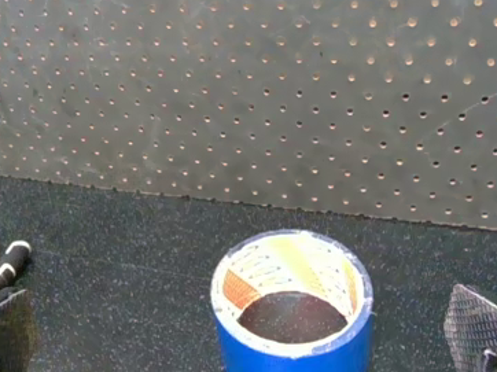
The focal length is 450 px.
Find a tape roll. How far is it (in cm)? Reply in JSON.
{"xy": [290, 261], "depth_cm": 29.3}
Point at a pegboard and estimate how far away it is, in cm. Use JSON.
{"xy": [422, 74], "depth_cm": 31.5}
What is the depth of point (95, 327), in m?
0.298
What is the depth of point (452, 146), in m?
0.329
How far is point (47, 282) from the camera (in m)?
0.339
